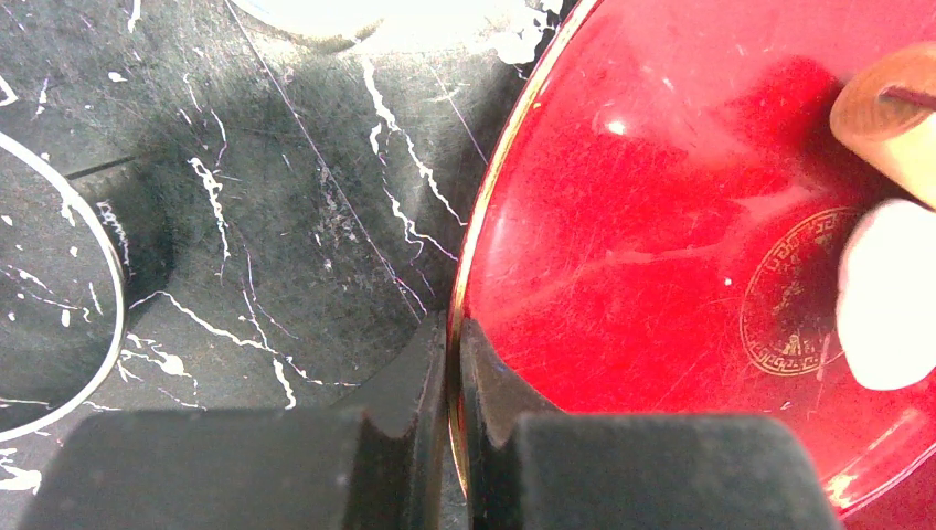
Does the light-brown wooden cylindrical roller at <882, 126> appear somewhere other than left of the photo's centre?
Yes.
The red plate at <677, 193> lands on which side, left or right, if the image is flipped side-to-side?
Left.
